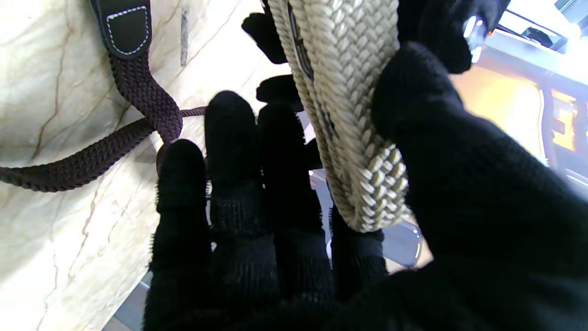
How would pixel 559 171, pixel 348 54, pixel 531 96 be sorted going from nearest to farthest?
pixel 348 54 → pixel 559 171 → pixel 531 96

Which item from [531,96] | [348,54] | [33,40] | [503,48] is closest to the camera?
[348,54]

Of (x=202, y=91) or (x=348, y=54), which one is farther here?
(x=202, y=91)

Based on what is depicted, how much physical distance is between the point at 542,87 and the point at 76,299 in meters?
1.21

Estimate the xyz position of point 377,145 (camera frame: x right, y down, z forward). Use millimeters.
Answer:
(28, -7, 86)

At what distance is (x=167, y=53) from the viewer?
20.6 cm

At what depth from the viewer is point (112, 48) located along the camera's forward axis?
151 mm

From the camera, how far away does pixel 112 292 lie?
335 millimetres

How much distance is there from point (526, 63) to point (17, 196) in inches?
49.13

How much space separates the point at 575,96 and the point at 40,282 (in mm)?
1291

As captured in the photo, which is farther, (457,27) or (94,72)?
(94,72)

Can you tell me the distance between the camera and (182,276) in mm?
92

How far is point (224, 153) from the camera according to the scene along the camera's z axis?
88 millimetres

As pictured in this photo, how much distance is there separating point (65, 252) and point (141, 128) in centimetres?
13.7

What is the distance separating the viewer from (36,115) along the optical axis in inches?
5.50

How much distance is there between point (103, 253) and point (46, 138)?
17.3 cm

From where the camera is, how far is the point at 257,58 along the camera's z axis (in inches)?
14.56

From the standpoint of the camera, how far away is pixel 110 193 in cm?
23.4

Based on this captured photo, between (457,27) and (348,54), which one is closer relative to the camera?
(348,54)

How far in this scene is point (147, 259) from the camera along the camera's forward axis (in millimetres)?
386

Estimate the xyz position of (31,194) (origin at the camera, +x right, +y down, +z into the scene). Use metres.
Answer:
(-0.173, 0.019, 0.162)

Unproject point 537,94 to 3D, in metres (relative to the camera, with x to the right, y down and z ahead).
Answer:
(0.751, -0.220, 0.759)

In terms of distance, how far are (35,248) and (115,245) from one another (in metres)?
0.10
